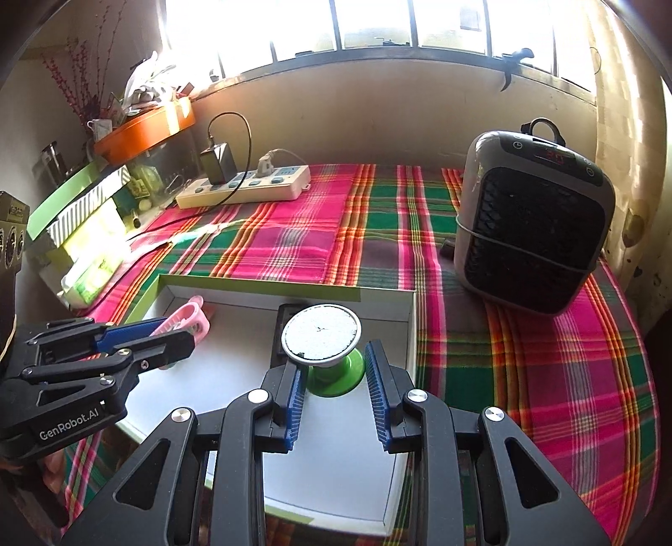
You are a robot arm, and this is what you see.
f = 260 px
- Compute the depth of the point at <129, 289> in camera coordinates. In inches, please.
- Looks like 10.6 inches.
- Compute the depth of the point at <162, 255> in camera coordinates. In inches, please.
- Looks like 12.2 inches.
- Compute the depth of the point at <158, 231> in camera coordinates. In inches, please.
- Looks like 14.6 inches.
